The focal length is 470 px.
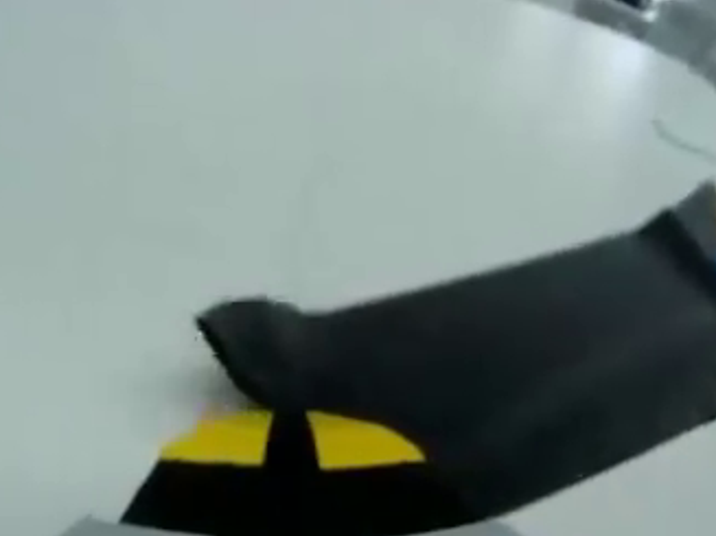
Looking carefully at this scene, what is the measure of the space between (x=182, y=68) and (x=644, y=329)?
32.8 cm

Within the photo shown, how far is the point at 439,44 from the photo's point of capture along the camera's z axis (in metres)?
0.44

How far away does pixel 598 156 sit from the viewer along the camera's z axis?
0.34 m

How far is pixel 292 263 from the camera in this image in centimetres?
18.8

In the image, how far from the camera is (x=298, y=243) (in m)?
0.20

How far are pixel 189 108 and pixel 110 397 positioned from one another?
186 mm

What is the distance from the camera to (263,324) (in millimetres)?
136

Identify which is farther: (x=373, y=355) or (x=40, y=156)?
(x=40, y=156)

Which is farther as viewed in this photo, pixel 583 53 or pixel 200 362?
pixel 583 53

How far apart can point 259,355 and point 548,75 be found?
480 millimetres

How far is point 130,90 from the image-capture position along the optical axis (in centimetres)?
25.3

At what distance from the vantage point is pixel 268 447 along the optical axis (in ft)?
0.32

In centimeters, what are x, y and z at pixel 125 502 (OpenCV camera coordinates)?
(-6.3, 7.0, 10.9)

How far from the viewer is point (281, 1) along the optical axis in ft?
1.46

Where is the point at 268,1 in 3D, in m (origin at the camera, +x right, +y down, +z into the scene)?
(-0.090, -0.287, 0.436)

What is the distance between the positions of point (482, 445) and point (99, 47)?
36.5cm

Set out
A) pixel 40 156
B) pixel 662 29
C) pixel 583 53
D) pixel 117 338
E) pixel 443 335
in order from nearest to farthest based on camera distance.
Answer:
pixel 117 338 < pixel 443 335 < pixel 40 156 < pixel 583 53 < pixel 662 29

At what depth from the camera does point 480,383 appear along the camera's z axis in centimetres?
15.7

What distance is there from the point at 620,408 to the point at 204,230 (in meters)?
0.19

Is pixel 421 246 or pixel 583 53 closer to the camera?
pixel 421 246

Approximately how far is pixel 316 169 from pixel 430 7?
45.4cm

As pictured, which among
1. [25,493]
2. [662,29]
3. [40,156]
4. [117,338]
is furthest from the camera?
[662,29]

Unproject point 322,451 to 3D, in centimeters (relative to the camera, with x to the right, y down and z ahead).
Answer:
(-0.7, 4.0, 9.6)
